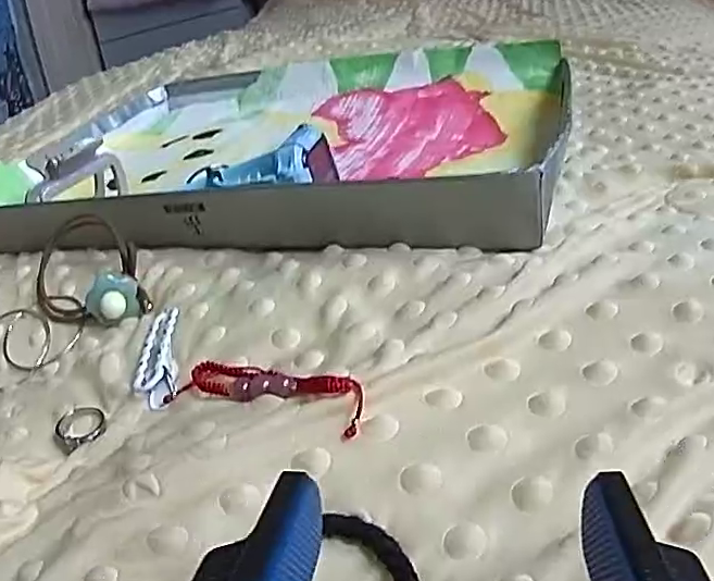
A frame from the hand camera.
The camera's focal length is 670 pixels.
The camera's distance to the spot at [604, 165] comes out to 0.337 metres.
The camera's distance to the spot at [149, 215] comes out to 0.319 metres.
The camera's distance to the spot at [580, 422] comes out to 0.182 metres.
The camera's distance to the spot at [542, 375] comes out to 0.199 metres.
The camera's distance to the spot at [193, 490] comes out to 0.176 metres.
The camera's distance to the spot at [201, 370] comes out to 0.235 metres.
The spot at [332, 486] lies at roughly 0.174 metres from the camera.
